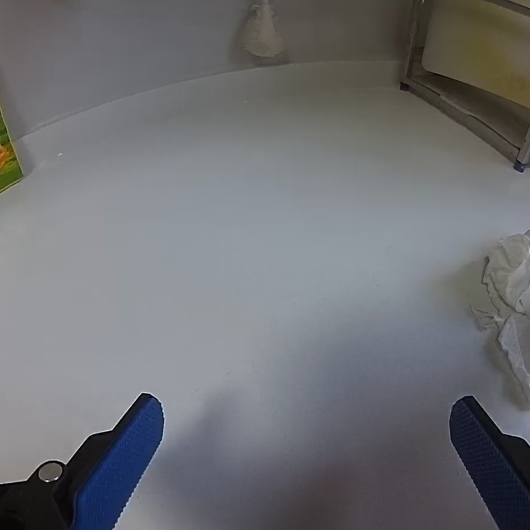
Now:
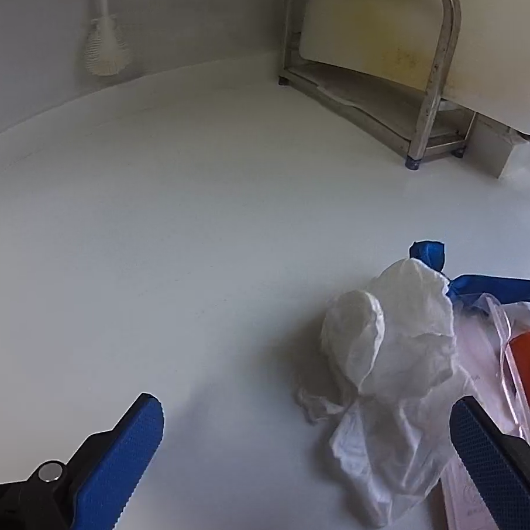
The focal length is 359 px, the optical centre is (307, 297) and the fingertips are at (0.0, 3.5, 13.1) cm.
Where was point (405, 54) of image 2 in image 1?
[518, 78]
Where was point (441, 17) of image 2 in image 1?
out of view
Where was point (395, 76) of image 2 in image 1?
[509, 95]
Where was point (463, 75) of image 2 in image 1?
out of view
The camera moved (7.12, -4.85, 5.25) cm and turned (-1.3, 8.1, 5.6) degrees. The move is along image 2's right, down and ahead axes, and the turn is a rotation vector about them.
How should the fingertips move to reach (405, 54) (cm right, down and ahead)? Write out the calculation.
Match in image 1: (518, 78)
Lens distortion: too large to triangulate
Estimated depth ≈ 23.2 cm
Right of the camera ≈ 7.9 cm
Down from the camera ≈ -19.5 cm
From the fingertips = (right, down, depth) − fingertips = (7.9, -19.5, 23.2) − (0.0, 3.5, 13.1) = (7.9, -23.0, 10.1) cm
If I closed now, would that point be between the fingertips? no
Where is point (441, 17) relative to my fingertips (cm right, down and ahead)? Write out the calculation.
Match in image 1: out of view, so can't triangulate
Estimated depth ≈ 18.4 cm
Right of the camera ≈ 9.6 cm
Down from the camera ≈ -19.9 cm
From the fingertips = (right, down, depth) − fingertips = (9.6, -19.9, 18.4) − (0.0, 3.5, 13.1) = (9.6, -23.4, 5.3) cm
If I closed now, would that point be between the fingertips? no
